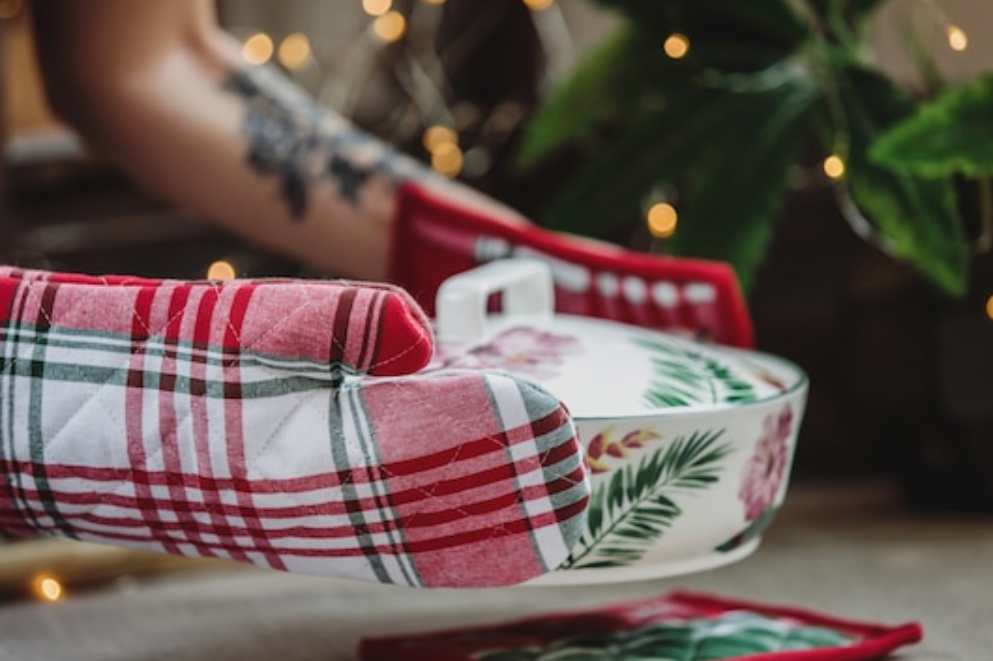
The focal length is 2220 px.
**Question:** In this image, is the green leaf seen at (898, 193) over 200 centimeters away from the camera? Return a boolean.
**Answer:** false

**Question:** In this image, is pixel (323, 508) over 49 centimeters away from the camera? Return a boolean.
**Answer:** true

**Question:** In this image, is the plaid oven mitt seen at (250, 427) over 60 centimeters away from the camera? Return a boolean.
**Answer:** true

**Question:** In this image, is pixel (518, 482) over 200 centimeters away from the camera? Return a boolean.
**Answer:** false

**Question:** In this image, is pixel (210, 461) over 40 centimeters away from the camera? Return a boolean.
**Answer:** true

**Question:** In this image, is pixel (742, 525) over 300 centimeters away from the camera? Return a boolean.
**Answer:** false

